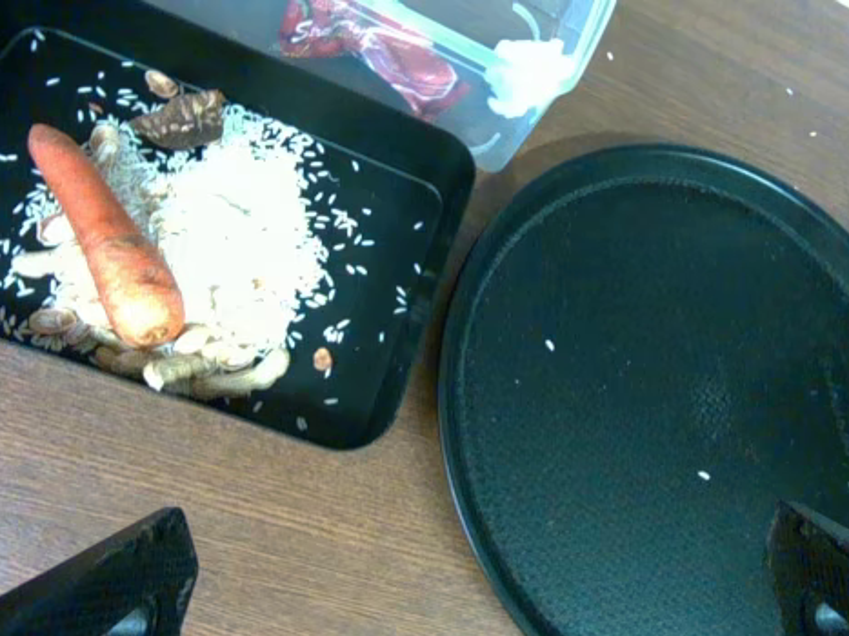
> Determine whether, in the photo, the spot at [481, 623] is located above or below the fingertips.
below
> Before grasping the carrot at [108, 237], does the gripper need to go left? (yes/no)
yes
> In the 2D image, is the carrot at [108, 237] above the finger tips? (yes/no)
yes
